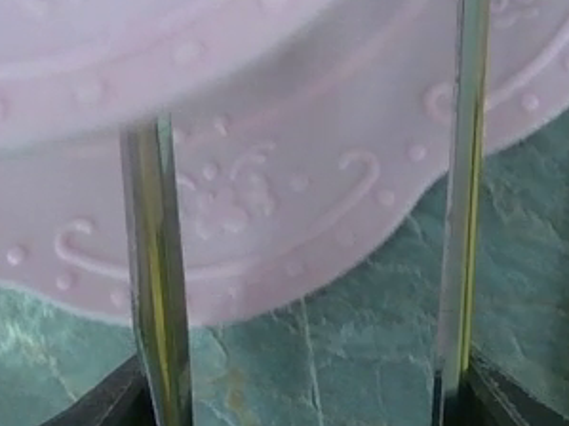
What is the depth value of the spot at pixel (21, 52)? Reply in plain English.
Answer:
The spot at pixel (21, 52) has a depth from the camera of 8.2 centimeters.
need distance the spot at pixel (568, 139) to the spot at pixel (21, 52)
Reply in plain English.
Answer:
Measured in 3D, the distance from the spot at pixel (568, 139) to the spot at pixel (21, 52) is 14.5 centimeters.
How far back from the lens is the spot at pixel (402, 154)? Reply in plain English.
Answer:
The distance from the camera to the spot at pixel (402, 154) is 17.9 centimeters.
